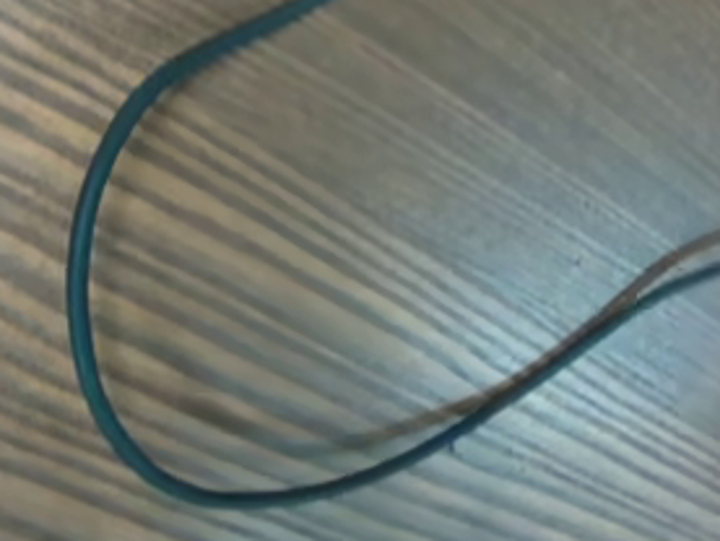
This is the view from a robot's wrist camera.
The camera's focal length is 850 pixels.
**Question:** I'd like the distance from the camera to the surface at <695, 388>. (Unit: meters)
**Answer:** Looks like 0.283m.

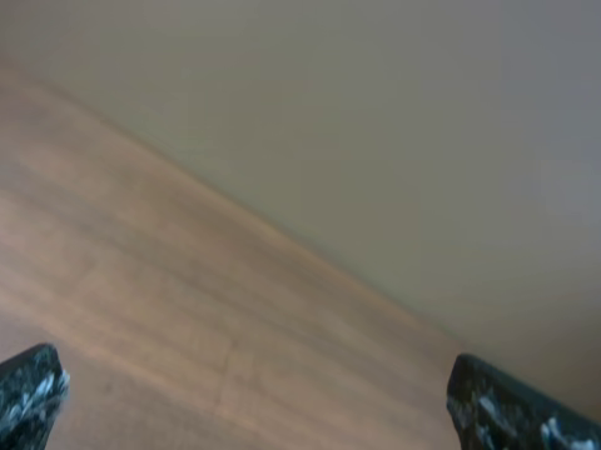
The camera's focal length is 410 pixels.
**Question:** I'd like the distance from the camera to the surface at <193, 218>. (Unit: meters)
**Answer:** Looks like 0.556m.

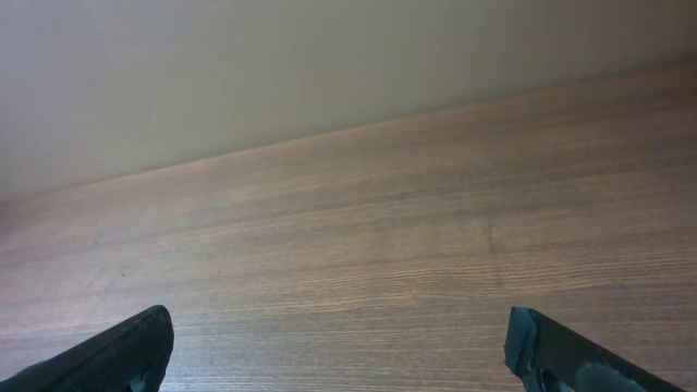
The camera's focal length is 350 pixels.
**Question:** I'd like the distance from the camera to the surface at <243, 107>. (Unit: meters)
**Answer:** Looks like 0.631m.

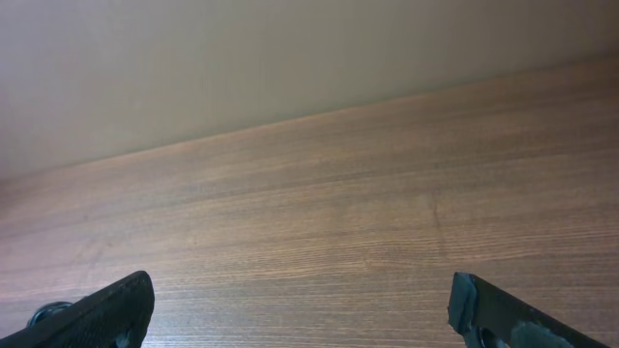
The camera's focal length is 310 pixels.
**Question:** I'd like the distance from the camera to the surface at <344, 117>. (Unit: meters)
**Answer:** Looks like 0.578m.

